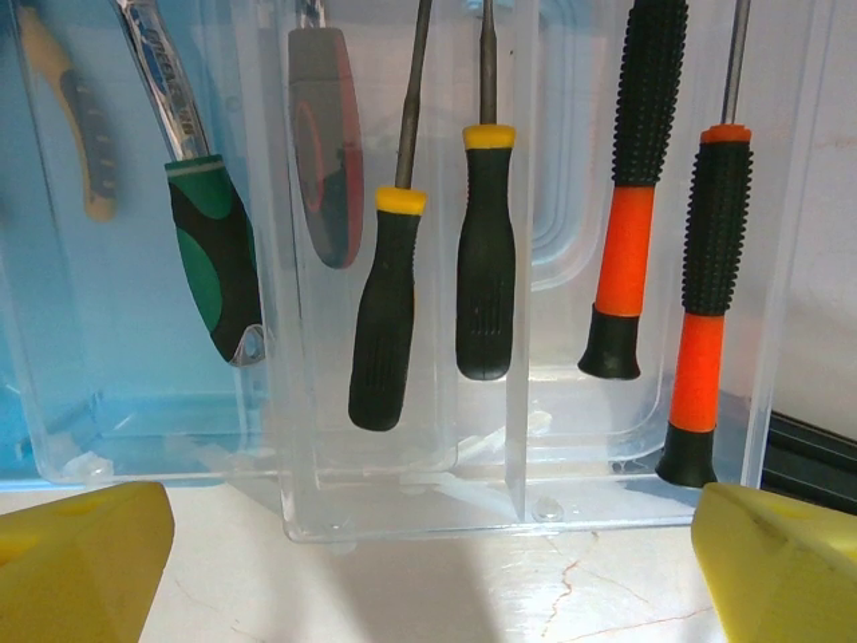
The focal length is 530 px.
Query: In 3D, how far are the fingertips from the green-handled wrench? (Unit: inches)
Result: ~4.2 in
Query: How far does the hand have to reach forward to get level with the screwdriver @ (725, 160)? (Unit: inches)
Result: ~2.5 in
Query: Where does the screwdriver @ (725, 160) lie vertically with respect to the gripper's line of approach, according to the wrist camera? (Unit: inches)
Result: up by 2.0 in
Query: How far should the hand move laterally to line up with the screwdriver @ (725, 160)? (Unit: inches)
Result: right by 2.8 in
